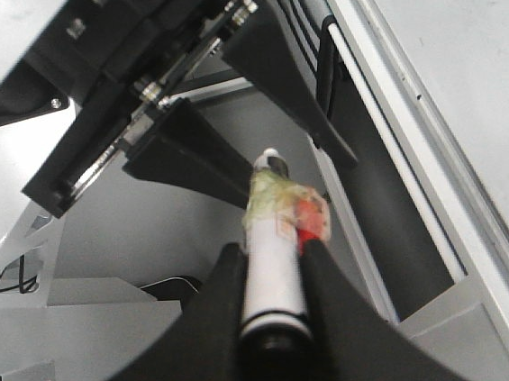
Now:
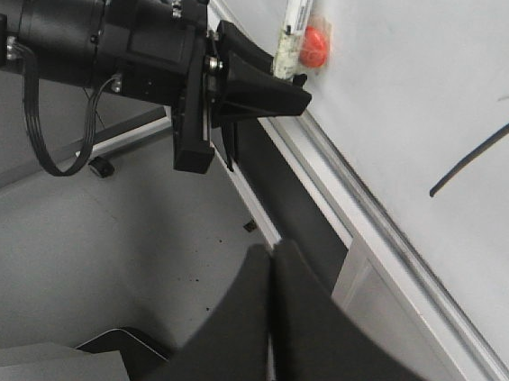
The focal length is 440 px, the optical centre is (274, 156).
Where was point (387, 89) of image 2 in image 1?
out of view
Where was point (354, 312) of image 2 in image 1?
[436, 335]
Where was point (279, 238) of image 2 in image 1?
[357, 229]
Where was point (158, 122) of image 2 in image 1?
[242, 78]
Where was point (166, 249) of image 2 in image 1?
[234, 208]
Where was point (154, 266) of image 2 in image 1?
[220, 222]
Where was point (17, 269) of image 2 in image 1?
[96, 202]
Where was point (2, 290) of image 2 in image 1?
[80, 218]
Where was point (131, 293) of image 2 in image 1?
[195, 244]
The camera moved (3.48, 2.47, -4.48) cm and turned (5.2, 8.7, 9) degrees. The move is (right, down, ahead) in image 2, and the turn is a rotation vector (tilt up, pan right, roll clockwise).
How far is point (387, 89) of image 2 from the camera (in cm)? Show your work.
In image 1: out of view, so can't triangulate
Depth ~ 24.2 cm
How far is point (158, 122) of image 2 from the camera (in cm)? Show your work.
In image 1: (242, 78)
Lens distortion: small
Corrected for the turn = (242, 78) rotated by (-5.2, -8.7, -9) degrees = (166, 128)
Parallax in x = 166 - 158 = 8 px, too small to triangulate
Depth ~ 132.3 cm
